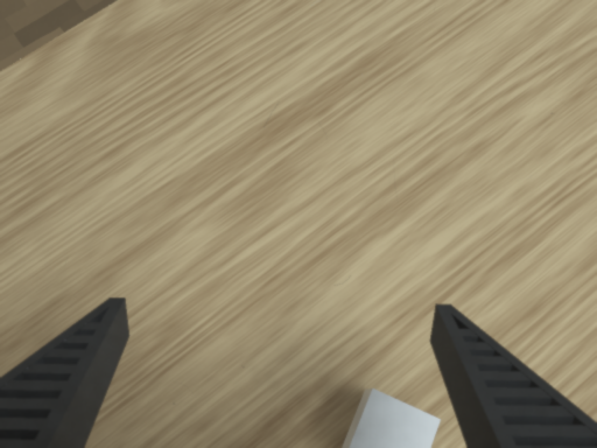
Prompt: how much further is point (582, 113) than the block @ (390, 424) from the cam
Report lengths in inches. A rough figure will do.
Response: ~2 inches

Prompt: Is it the case that point (128, 26) lies farther from the camera than point (471, 315)?
Response: yes

Prompt: I'd like the distance from the camera to point (425, 355). Report lengths in inches. A rough figure will do.
Response: ~8 inches

Prompt: I'd like to know the distance between the block @ (390, 424) and point (264, 162). Report lengths in inches. A rough figure will do.
Response: ~4 inches

Prompt: how far is point (128, 26) from point (471, 315) in real life
Report lengths in inches. A rough figure will do.
Response: ~7 inches

Prompt: I need to know: is point (70, 117) over 4 inches from the camera?
Response: yes

